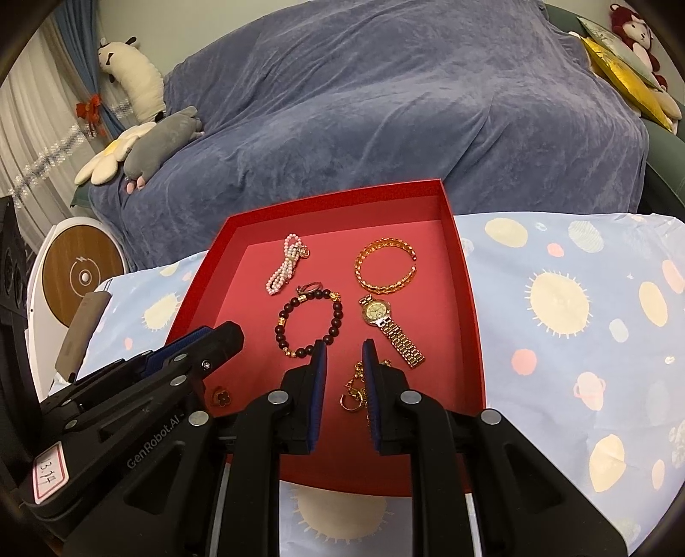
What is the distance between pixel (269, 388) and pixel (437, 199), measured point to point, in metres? 0.227 m
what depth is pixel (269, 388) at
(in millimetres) 193 mm
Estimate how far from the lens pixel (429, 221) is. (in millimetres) 256 mm
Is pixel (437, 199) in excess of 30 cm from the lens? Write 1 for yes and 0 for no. 0
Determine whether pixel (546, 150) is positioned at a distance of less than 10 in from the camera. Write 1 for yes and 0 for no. 0
